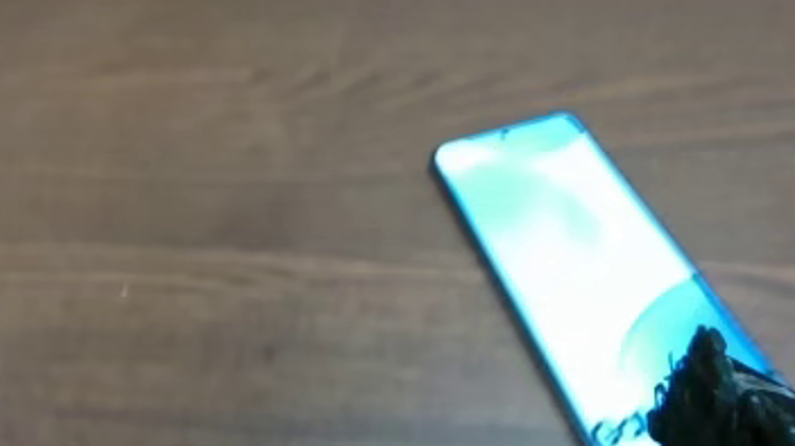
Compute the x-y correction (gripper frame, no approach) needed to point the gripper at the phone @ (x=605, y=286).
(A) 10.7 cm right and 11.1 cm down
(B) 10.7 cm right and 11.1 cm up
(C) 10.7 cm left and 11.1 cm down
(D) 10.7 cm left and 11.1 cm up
A

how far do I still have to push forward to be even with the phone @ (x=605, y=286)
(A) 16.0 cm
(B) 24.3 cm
A

